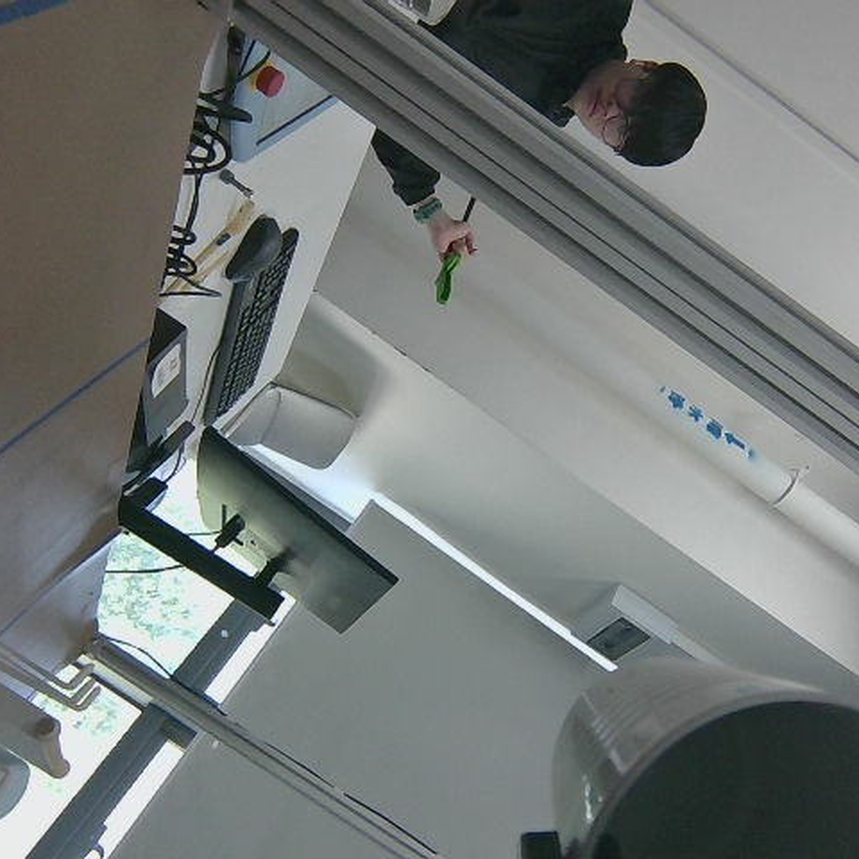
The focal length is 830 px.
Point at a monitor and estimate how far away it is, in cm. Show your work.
Position in the image: (283, 532)
Edge pixels: (198, 455), (369, 608)
Size in pixels = sqrt((369 - 198)^2 + (608 - 455)^2) = 229 px
Physical size: about 32.2 cm
Distance from the camera = focal length * physical size / size in pixels = 830 * 32.2 / 229 = 116.7 cm
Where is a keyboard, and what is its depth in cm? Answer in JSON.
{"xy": [255, 296], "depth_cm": 130.3}
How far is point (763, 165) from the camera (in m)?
2.404
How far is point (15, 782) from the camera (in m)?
0.728
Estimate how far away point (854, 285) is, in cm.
253.5
